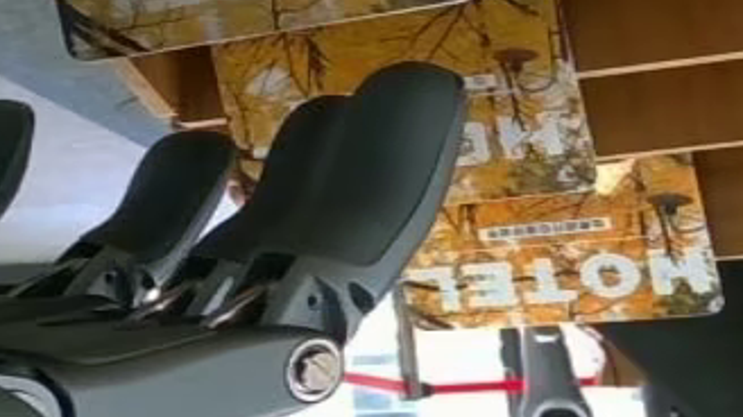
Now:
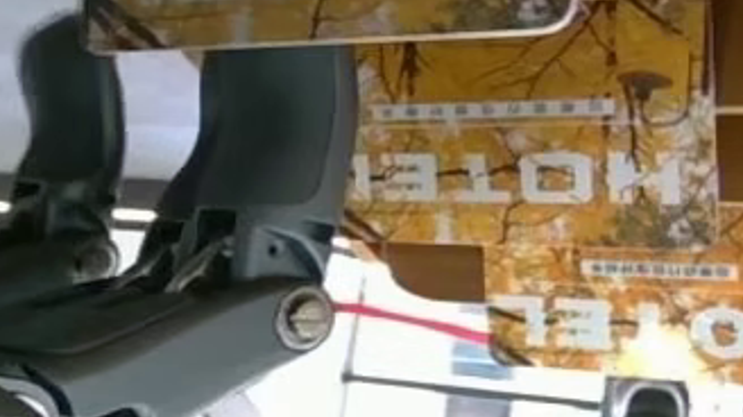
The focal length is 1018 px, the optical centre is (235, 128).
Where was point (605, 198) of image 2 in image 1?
[501, 156]
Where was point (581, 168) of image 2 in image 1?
[476, 134]
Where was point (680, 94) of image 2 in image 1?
[547, 63]
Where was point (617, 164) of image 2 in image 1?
[505, 126]
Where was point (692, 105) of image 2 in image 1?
[557, 71]
